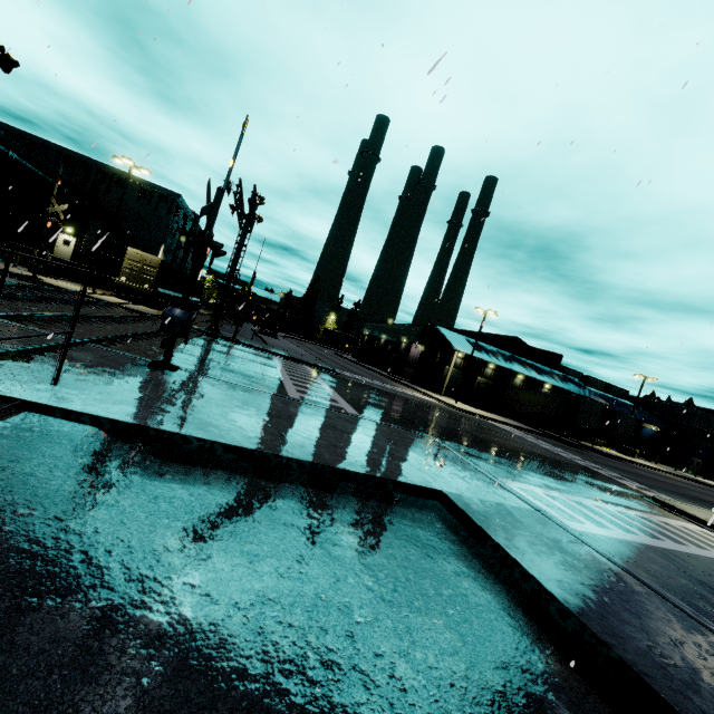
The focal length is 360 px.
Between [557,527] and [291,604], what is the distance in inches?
238

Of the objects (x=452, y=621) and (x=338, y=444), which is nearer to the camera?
(x=452, y=621)

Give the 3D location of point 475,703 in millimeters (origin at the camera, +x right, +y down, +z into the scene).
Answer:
(1044, 3044, 3137)

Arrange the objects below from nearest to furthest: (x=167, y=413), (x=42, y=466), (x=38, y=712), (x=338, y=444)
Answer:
(x=38, y=712) → (x=42, y=466) → (x=167, y=413) → (x=338, y=444)

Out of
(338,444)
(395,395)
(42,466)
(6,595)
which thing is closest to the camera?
(6,595)

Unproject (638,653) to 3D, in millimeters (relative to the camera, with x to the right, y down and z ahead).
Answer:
(3036, 3192, 3848)

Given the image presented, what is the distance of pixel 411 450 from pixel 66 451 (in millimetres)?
7434

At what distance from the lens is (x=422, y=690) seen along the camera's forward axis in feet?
10.2

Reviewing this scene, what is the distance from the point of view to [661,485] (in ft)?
80.5

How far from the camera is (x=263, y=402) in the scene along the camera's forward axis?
9.62 meters

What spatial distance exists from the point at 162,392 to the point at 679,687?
869 cm

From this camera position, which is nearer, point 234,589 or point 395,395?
point 234,589

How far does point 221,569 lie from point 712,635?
21.2ft

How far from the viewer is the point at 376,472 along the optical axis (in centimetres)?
692

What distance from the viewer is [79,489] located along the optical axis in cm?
388

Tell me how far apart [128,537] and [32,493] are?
3.40 ft

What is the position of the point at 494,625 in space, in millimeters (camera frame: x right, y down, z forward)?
(1651, 3215, 4277)

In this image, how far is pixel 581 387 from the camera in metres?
48.3

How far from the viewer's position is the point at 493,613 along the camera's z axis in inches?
177

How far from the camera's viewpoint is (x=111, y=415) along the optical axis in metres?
5.49

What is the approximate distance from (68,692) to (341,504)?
4259 millimetres

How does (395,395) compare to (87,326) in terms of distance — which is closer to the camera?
(87,326)

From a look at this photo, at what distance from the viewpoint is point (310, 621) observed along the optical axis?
343 centimetres
